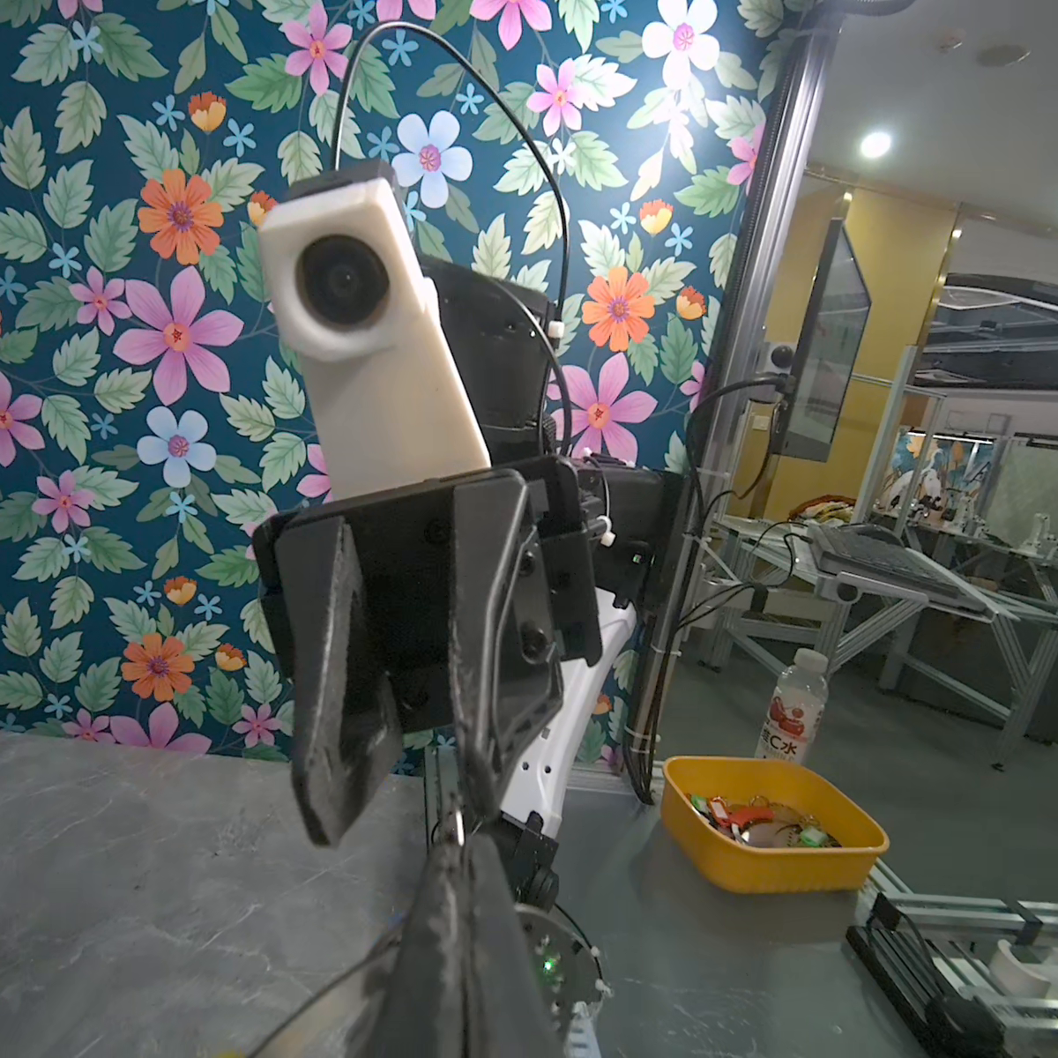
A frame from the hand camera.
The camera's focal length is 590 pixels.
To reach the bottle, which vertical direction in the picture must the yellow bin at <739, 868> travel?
up
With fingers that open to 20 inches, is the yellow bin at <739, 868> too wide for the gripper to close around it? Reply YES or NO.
NO
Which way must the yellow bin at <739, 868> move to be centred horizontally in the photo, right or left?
left
